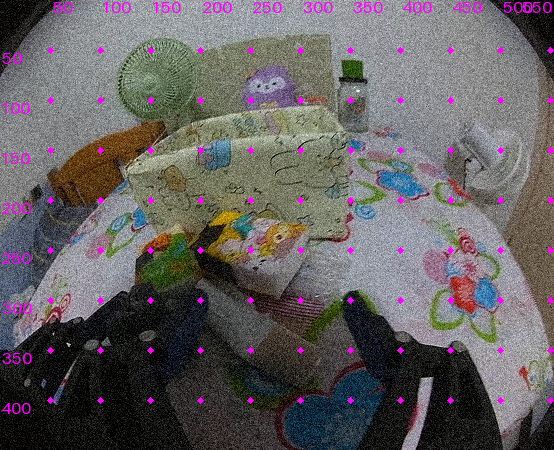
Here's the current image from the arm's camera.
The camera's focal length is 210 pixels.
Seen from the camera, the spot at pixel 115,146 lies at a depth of 600 mm.
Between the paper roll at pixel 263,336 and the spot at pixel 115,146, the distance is 885 mm.
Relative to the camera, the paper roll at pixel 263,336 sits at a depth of 109 mm.
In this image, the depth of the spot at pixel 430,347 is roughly 59 mm.
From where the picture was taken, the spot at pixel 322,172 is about 144 mm away.
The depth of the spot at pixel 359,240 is 188 mm.
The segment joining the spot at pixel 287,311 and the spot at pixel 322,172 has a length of 102 mm.
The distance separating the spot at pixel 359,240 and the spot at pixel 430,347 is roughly 137 mm.
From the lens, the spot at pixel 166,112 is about 386 mm away.
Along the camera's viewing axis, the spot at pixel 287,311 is 146 mm out.
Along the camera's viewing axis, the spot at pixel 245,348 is 107 mm out.
